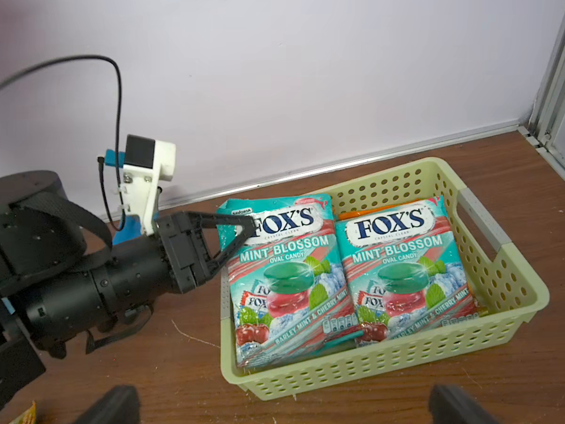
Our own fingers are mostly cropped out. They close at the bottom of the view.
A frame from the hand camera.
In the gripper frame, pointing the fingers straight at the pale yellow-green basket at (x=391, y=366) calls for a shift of 125 mm to the right and 181 mm down.
